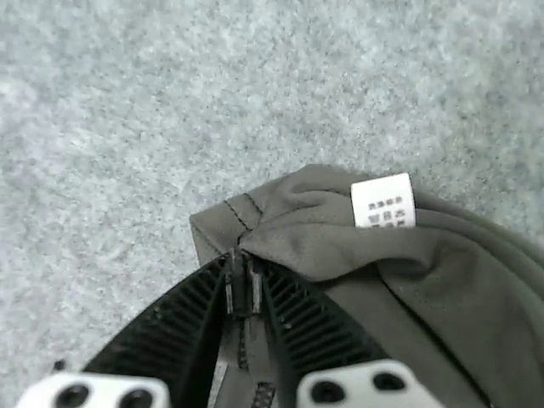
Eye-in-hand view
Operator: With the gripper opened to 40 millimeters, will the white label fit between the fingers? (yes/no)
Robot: yes
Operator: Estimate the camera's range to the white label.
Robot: about 117 millimeters
